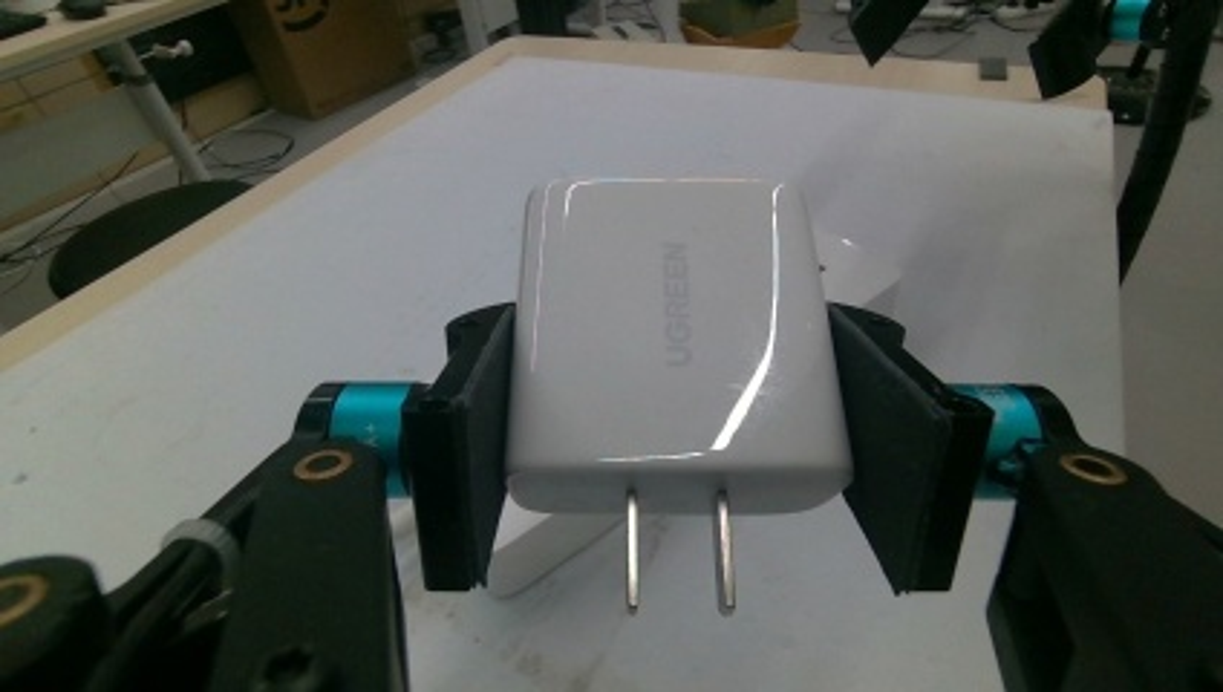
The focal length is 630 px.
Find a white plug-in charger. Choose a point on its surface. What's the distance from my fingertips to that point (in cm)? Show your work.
Where the fingertips would meet: at (665, 387), depth ≈ 11.4 cm
White plug-in charger: at (676, 419), depth ≈ 8.6 cm
Ahead = object depth - fingertip depth = 8.6 - 11.4 = -2.8 cm
Right of the fingertips ≈ -0.1 cm
Down from the fingertips ≈ 0.3 cm
Distance = √(ahead² + right² + down²) = √((-2.8)² + (-0.1)² + 0.3²) = 2.8 cm
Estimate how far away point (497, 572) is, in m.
0.203
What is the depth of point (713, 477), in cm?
8.5
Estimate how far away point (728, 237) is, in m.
0.102
